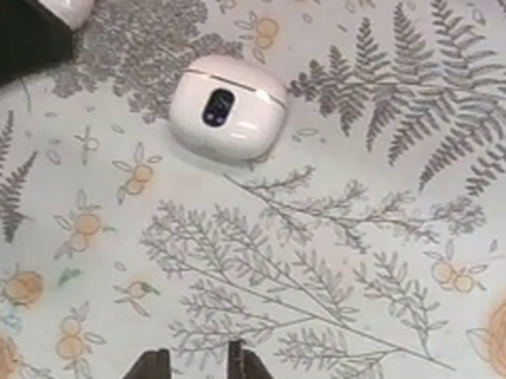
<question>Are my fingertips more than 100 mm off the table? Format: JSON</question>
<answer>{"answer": true}</answer>
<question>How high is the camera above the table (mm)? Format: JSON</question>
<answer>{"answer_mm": 375}</answer>
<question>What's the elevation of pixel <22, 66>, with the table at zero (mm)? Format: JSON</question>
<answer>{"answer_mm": 135}</answer>
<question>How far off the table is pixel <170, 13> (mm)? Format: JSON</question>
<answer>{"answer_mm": 0}</answer>
